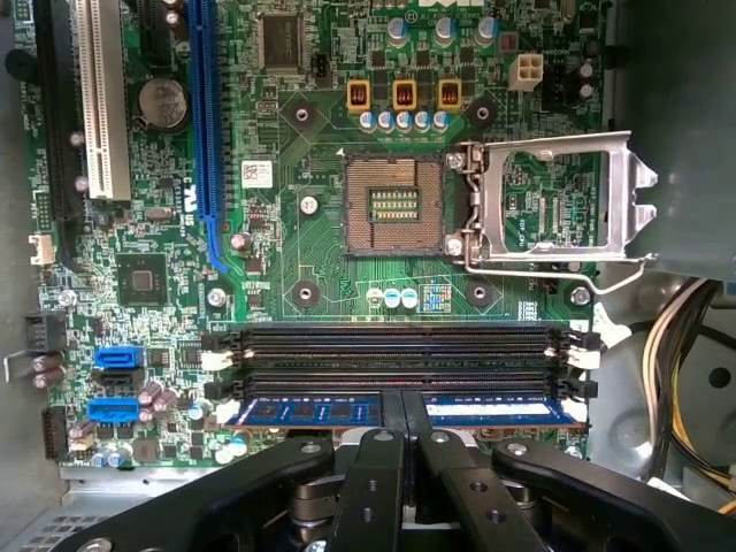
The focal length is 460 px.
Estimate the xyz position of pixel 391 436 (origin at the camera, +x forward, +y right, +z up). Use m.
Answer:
(0.122, 0.006, -0.042)

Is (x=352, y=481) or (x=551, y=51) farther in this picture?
(x=551, y=51)

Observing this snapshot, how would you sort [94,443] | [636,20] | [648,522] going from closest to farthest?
[648,522], [636,20], [94,443]

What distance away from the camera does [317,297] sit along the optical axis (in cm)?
19.8

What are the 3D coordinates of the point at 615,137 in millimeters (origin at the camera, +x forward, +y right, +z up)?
(165, 91, 53)

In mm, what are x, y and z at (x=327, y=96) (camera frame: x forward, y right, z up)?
(189, -17, 77)

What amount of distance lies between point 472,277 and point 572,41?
0.343ft

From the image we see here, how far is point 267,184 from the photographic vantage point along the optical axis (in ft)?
0.63

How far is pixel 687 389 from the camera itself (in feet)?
0.69

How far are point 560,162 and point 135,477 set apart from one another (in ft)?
0.80

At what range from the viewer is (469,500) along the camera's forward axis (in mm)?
85

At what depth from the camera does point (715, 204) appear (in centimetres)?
13.7

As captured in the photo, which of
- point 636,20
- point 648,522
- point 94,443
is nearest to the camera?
point 648,522

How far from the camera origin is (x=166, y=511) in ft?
0.28

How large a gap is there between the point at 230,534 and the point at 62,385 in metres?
0.16

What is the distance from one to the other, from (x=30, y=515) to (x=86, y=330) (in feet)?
0.28

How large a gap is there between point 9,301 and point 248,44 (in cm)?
14.7

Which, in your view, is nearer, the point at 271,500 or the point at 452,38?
the point at 271,500

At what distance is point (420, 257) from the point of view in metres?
0.20

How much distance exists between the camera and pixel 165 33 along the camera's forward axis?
0.18 meters

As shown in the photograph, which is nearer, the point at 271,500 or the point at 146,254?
the point at 271,500

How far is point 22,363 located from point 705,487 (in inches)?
11.88

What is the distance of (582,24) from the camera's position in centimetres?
18.3
